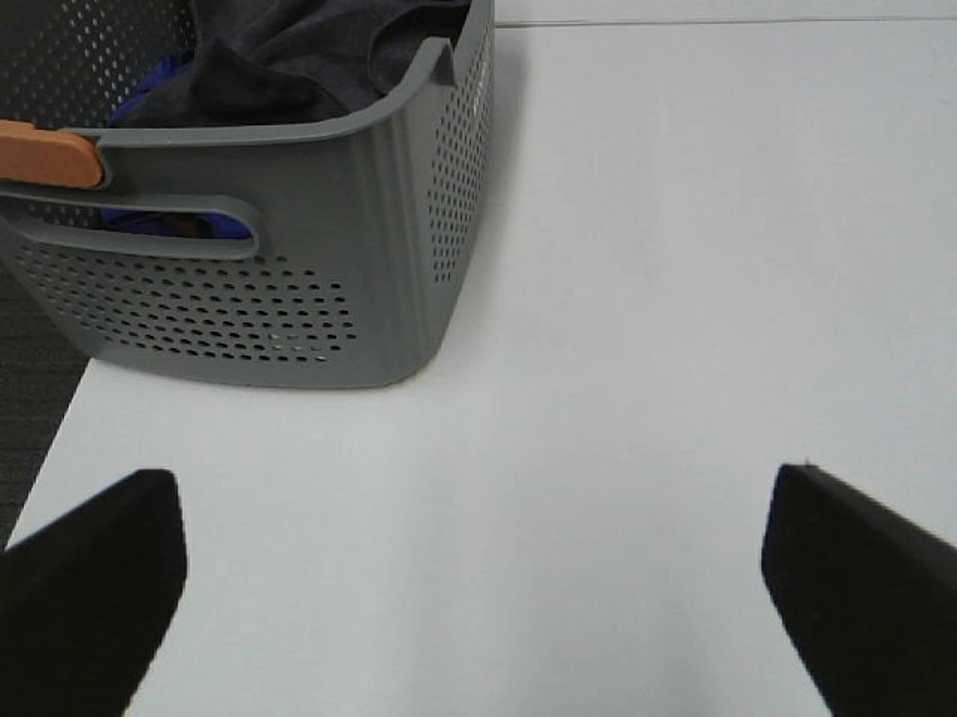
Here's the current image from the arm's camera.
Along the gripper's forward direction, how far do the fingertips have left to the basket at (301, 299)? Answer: around 24.6cm
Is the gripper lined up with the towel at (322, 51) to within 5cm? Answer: no
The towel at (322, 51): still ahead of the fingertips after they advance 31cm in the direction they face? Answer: yes
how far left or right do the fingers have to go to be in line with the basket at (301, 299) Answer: 8.3cm left
